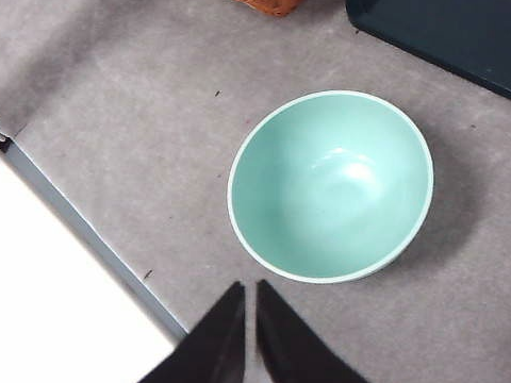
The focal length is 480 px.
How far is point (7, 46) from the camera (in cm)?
53.8
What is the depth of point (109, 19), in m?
0.49
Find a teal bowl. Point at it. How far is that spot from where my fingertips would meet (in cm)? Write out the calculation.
Where the fingertips would meet: pixel (251, 296), depth ≈ 12.3 cm
Teal bowl: pixel (330, 183), depth ≈ 32.7 cm
Ahead = object depth − fingertip depth = 32.7 − 12.3 = 20.4 cm
Right of the fingertips ≈ 5.5 cm
Down from the fingertips ≈ -2.8 cm
Distance = √(ahead² + right² + down²) = √(20.4² + 5.5² + (-2.8)²) = 21.3 cm
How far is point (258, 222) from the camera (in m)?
0.30
